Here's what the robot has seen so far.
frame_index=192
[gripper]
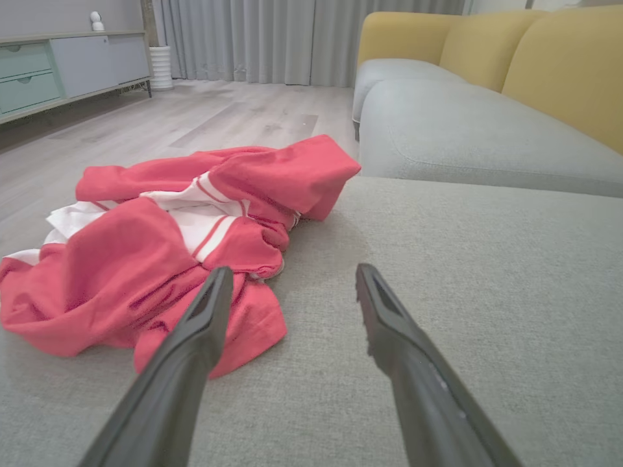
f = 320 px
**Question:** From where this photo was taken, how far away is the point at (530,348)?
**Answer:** about 0.2 m

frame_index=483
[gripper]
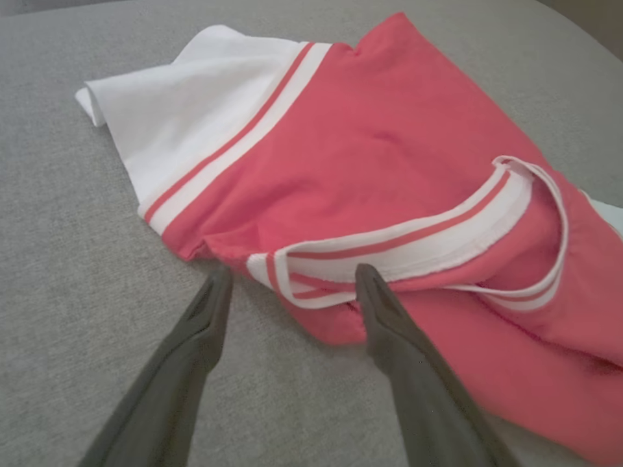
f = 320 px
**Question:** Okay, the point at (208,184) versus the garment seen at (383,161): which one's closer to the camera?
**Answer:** the point at (208,184)

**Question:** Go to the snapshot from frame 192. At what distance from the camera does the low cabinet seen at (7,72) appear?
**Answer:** about 1.5 m

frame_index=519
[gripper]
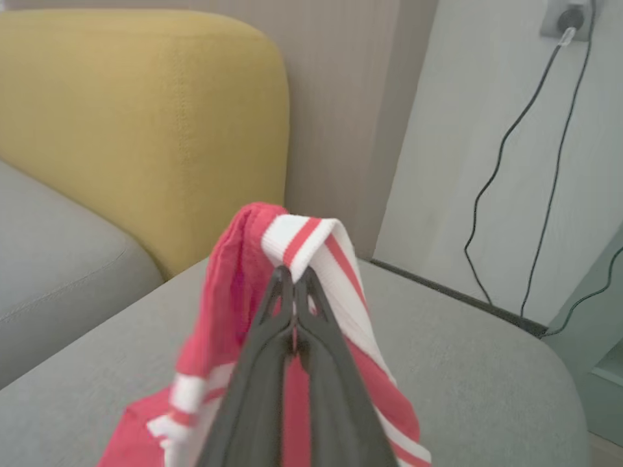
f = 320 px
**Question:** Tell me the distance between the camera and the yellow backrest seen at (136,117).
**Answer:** about 0.5 m

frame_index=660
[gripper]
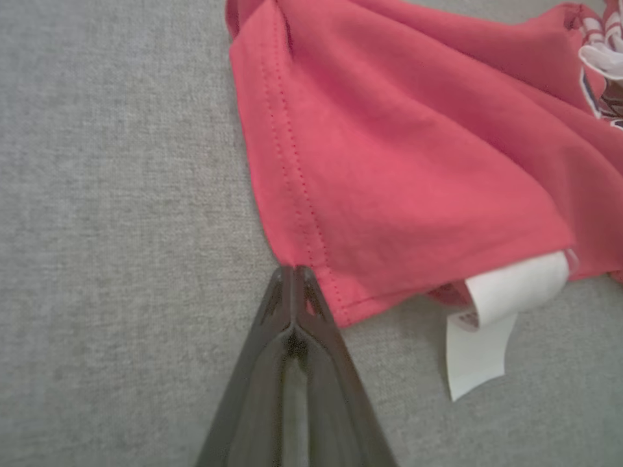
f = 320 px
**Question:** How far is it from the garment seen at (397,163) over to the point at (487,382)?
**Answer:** about 0.1 m

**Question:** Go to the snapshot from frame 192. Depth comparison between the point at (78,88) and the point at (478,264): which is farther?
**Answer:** the point at (78,88)

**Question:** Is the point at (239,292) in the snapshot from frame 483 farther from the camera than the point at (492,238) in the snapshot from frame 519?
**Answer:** no

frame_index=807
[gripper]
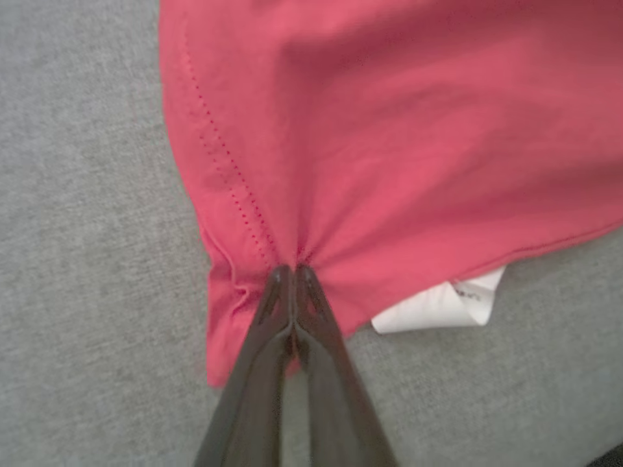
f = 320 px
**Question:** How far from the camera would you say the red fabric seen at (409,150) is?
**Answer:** about 0.1 m

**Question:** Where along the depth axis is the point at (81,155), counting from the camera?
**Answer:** about 0.1 m

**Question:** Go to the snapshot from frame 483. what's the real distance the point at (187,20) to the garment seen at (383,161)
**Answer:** about 0.2 m

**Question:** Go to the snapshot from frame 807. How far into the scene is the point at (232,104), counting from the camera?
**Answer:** about 0.1 m

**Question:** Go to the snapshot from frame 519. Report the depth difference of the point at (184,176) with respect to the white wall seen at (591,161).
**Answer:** about -0.2 m

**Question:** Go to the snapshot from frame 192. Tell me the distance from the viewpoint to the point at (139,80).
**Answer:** about 2.6 m

